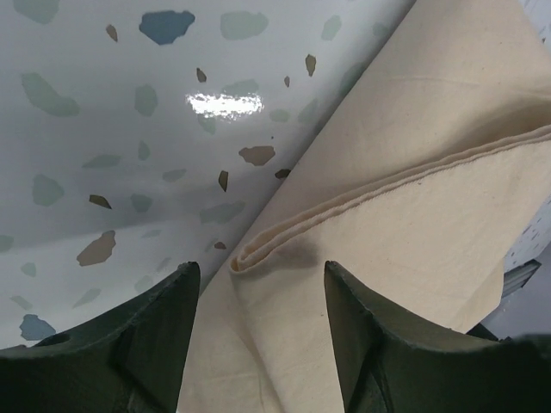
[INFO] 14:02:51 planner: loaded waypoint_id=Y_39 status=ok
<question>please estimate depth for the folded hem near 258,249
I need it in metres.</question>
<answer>0.141 m.</answer>
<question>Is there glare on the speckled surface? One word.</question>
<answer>Yes</answer>
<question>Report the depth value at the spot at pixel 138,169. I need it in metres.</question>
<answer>0.144 m.</answer>
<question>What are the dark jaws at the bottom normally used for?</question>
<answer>Gripping and holding objects</answer>
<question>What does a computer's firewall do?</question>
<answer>Filters network traffic</answer>
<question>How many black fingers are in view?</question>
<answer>There are two black fingers.</answer>
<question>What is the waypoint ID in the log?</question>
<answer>Y_39</answer>
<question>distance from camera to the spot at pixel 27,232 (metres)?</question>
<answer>0.135 m.</answer>
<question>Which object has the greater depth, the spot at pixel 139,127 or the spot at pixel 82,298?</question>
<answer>The spot at pixel 82,298.</answer>
